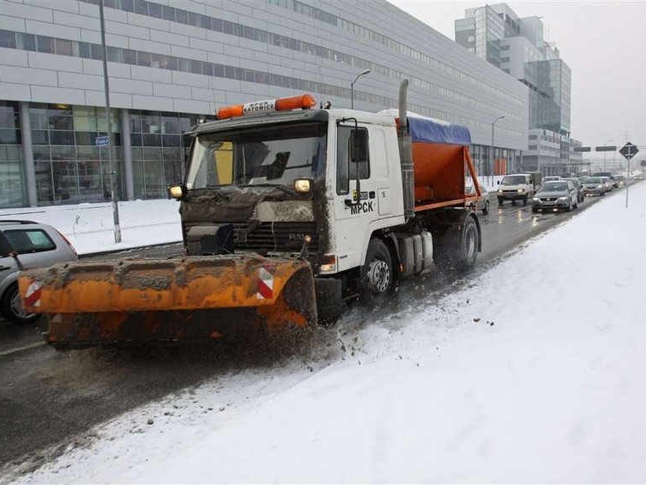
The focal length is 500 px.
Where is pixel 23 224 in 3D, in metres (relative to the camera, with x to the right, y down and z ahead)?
(-4.67, -0.28, 7.68)

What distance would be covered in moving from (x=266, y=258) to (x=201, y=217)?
70.8 inches

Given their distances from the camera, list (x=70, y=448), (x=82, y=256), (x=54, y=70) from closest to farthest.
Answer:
(x=70, y=448) → (x=82, y=256) → (x=54, y=70)

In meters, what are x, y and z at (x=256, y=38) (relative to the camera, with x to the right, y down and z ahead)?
(-6.57, -20.21, 49.46)

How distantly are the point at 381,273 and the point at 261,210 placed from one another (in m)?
2.15

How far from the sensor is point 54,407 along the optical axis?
4554 mm

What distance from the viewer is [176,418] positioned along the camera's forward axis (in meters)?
4.23

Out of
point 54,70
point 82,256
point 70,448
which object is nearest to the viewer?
point 70,448

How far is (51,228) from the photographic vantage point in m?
8.09

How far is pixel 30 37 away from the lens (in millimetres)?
33986

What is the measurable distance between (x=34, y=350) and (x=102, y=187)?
3634 cm

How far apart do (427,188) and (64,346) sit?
23.0ft

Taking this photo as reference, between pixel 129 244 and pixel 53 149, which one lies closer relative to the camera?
pixel 129 244

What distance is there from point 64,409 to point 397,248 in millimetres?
5005

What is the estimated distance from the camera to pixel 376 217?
683cm

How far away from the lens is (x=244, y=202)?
19.9 ft

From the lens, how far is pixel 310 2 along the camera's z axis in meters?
55.9

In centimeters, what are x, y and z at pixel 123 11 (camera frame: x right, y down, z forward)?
(-1549, -1793, 3847)

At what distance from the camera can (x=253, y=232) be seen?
6076mm

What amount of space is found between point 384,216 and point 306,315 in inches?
93.6

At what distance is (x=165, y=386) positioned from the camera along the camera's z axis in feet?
16.1

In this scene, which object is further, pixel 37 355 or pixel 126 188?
pixel 126 188

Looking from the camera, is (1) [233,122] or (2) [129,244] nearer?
(1) [233,122]
